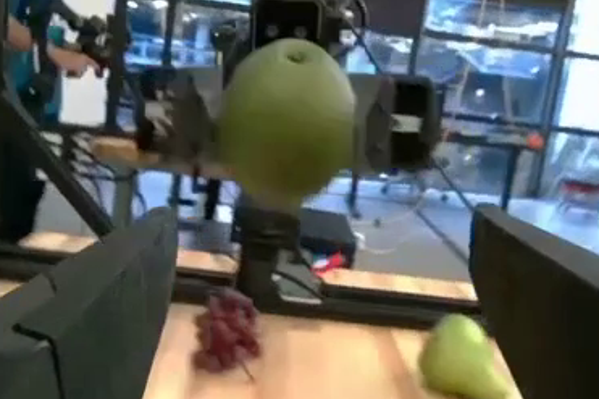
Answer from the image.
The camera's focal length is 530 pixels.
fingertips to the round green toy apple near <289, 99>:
11.7 centimetres.
